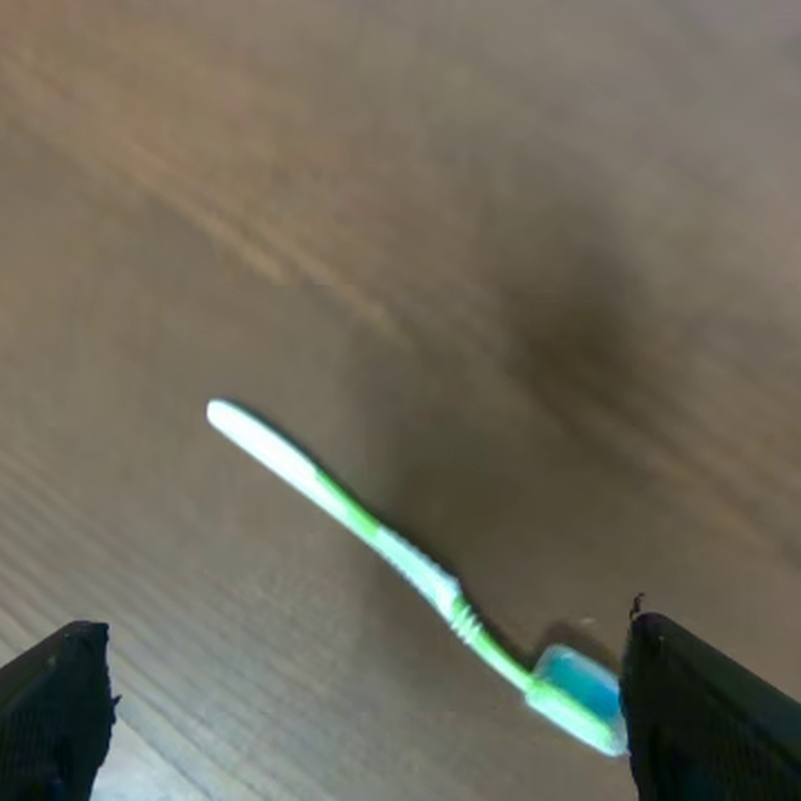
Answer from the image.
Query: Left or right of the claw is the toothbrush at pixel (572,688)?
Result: right
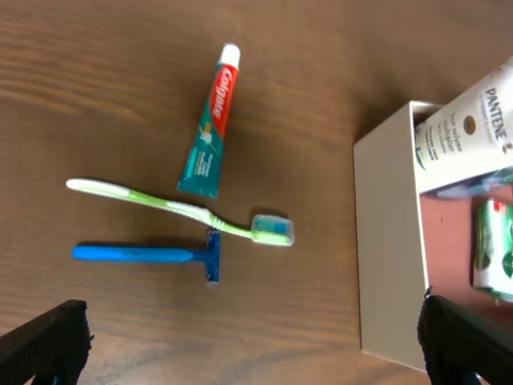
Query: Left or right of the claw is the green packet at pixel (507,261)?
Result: right
